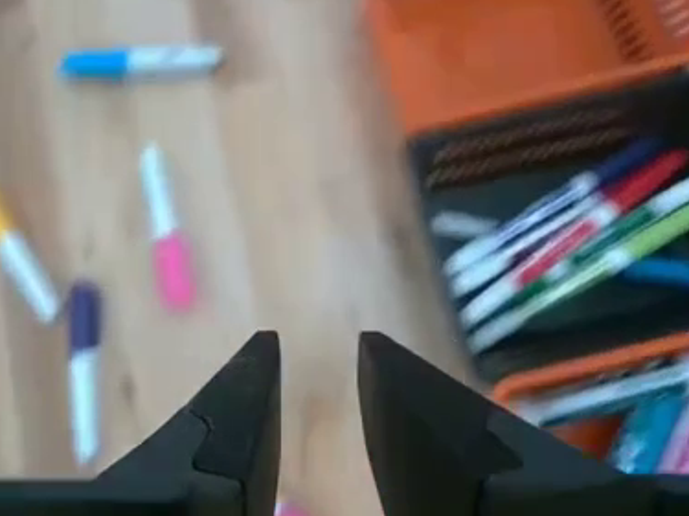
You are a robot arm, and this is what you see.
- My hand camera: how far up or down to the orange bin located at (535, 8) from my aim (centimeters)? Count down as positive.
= -6.5
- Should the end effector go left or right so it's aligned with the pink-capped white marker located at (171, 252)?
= left
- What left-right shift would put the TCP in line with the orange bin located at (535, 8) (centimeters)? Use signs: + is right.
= +14.2
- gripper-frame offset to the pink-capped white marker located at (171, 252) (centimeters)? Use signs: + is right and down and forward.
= -5.6, +5.3, +19.0
